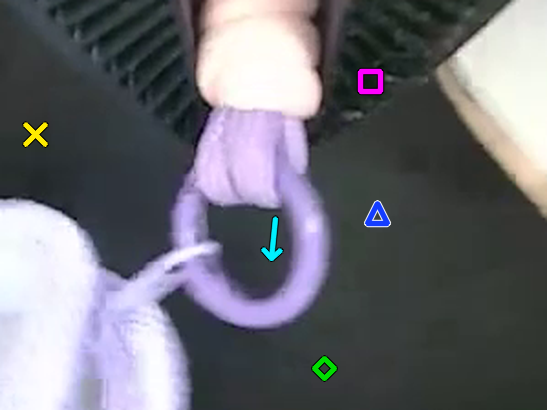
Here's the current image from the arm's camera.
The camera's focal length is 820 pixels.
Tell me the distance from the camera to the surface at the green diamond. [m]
0.189 metres.
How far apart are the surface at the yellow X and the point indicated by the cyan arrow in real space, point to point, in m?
0.070 metres.
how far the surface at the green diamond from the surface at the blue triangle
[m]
0.041 metres.
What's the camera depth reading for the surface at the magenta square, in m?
0.114 metres.
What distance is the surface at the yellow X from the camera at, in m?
0.212 metres.
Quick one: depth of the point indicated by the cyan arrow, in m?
0.202 metres.
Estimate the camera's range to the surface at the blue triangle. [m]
0.206 metres.
